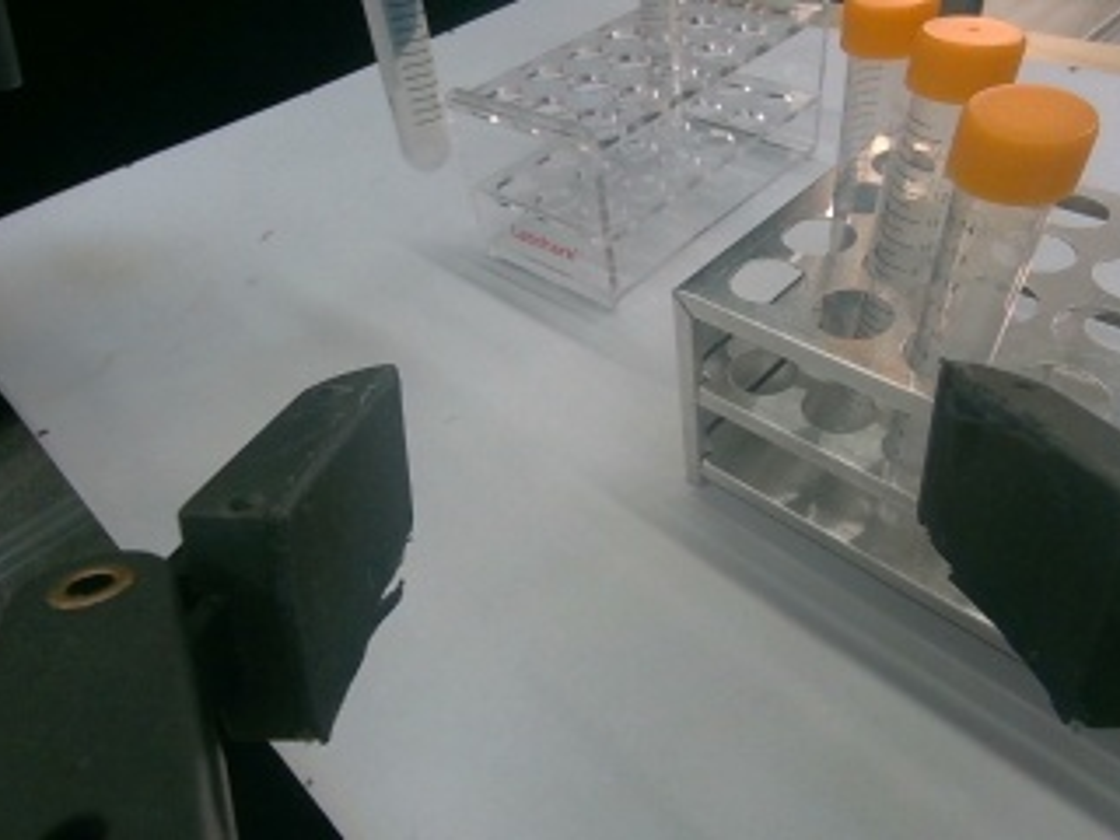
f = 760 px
Query: The orange cap at (x=1027, y=127) — how wide is it in reality?
Result: About 2.0 cm.
